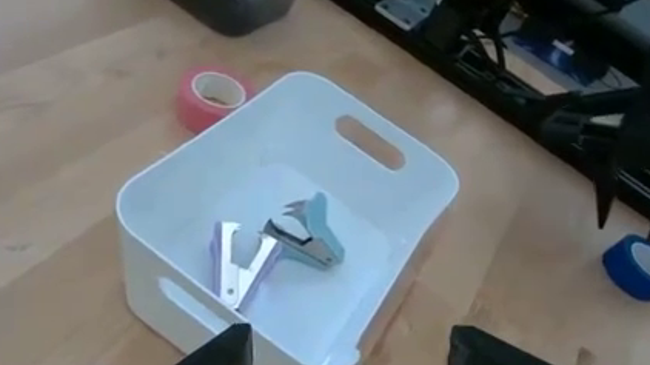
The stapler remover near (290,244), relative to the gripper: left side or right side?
left

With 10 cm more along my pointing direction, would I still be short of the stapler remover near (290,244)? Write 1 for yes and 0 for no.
1

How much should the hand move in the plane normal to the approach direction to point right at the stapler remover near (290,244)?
left by 1.8 cm; down by 5.2 cm

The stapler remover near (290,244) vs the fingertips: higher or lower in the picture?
higher

